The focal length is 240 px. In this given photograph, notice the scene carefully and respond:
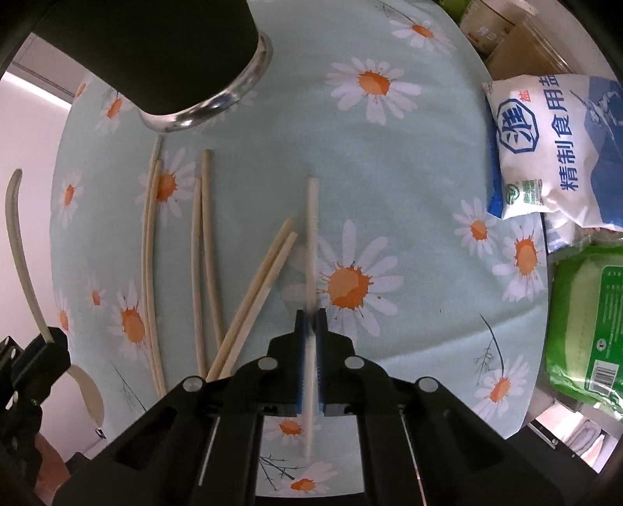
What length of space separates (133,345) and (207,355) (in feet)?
0.230

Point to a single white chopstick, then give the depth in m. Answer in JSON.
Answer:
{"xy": [312, 233], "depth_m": 0.127}

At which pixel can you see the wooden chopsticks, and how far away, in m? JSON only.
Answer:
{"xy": [206, 252], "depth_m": 0.131}

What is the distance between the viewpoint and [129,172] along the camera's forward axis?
0.135 meters

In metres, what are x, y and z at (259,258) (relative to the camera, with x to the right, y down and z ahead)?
(-0.027, 0.000, 0.130)

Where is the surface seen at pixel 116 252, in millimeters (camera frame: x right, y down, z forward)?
(-145, -4, 137)

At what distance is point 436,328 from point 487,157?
12.0 cm

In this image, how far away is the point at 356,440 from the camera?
0.423 feet

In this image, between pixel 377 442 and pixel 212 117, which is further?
pixel 212 117

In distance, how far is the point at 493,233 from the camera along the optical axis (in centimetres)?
12.0

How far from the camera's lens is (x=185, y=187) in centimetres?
13.2

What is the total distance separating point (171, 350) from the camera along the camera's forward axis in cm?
13.5

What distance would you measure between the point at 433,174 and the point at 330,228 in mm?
71

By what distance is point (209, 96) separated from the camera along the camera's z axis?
0.390ft

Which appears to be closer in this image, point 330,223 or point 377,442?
point 377,442

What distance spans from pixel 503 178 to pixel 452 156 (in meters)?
0.041

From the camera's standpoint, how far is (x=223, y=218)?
0.131 m

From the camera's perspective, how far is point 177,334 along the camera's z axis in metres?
0.135
